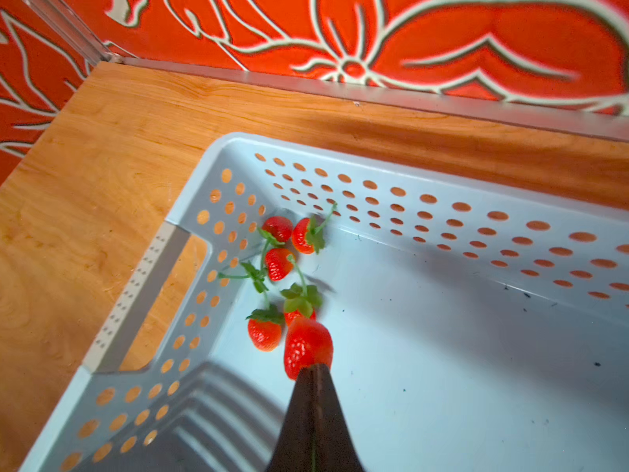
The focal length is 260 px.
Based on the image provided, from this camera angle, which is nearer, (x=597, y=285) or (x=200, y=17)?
(x=597, y=285)

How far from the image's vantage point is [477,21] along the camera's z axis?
0.207m

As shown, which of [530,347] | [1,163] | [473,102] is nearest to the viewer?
[530,347]

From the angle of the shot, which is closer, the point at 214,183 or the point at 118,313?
the point at 118,313

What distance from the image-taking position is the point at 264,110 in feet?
0.991

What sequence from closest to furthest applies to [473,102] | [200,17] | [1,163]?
1. [473,102]
2. [200,17]
3. [1,163]

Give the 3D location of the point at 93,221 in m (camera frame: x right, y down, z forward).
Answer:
(-0.265, -0.017, 0.317)

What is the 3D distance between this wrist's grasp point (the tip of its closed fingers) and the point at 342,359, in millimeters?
92

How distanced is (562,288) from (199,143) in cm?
34.6

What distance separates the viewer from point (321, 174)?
0.158 metres

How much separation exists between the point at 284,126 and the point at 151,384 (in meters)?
0.239

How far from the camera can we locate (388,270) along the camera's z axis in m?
0.194

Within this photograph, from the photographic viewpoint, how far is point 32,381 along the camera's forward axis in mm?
255

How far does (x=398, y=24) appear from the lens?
234 millimetres

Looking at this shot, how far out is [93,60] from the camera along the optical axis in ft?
1.618

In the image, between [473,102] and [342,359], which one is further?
[473,102]

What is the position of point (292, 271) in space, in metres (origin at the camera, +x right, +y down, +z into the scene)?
(-0.018, 0.026, 0.213)

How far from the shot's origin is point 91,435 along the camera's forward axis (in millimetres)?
145

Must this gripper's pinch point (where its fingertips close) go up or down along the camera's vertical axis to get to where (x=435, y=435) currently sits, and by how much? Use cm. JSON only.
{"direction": "down", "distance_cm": 5.7}

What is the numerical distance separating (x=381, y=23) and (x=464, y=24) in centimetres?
6.9

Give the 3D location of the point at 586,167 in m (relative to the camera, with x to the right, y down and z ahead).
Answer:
(0.194, -0.045, 0.187)

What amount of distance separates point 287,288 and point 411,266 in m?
0.095

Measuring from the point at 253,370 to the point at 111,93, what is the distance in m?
0.468

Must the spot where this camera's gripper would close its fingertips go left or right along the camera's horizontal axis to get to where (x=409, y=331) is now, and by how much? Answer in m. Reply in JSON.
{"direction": "right", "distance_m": 0.062}

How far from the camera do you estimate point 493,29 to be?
0.675ft

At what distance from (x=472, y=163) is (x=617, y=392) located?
0.151m

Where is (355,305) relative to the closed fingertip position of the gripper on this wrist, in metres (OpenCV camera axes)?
(0.029, -0.003, 0.096)
